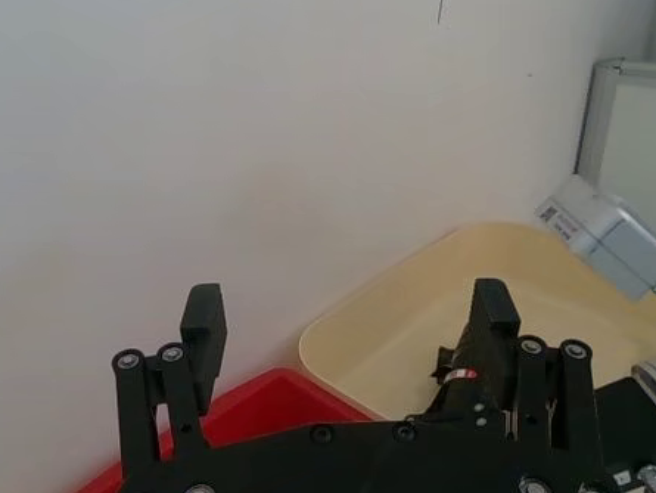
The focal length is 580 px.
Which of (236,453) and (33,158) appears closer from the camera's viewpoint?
(236,453)

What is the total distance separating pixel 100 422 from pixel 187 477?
283mm

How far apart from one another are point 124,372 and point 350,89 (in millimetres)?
358

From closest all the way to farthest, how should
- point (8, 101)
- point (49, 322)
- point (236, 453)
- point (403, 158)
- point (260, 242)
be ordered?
point (236, 453)
point (8, 101)
point (49, 322)
point (260, 242)
point (403, 158)

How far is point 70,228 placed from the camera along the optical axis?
313 millimetres

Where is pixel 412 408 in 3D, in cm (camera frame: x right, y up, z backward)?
(7.8, -15.0, -54.1)

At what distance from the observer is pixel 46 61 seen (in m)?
0.28

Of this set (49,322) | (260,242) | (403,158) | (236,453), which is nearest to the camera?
(236,453)

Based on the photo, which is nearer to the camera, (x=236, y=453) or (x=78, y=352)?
(x=236, y=453)

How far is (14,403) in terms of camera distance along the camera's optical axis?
31.4 centimetres

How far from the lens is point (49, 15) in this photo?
27.5cm

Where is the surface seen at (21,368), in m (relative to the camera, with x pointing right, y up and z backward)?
(-0.165, -0.065, -0.312)

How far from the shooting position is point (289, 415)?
0.46 metres

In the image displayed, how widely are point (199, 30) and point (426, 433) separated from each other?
11.58 inches

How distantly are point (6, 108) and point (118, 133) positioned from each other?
0.198 ft

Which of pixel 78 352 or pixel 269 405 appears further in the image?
pixel 269 405

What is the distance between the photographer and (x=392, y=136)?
0.53 meters

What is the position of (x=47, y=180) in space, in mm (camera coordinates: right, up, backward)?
(-143, 34, -296)

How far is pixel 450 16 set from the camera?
0.54 metres

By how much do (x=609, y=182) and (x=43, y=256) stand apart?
0.85m

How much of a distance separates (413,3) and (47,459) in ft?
1.44

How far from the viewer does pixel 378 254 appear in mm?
572

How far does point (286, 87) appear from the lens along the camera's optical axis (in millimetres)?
411
